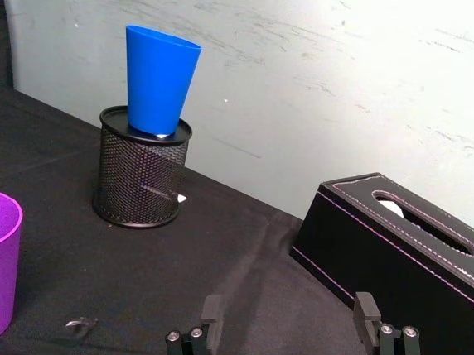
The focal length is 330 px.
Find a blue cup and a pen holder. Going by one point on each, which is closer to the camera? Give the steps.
Blue cup: at (161, 58), depth ≈ 25.7 cm
Pen holder: at (141, 165), depth ≈ 28.7 cm
Comparison: 25.7 < 28.7
Closer to the camera: blue cup
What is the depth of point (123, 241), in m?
0.304
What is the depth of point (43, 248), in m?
0.267
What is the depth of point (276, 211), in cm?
43.8
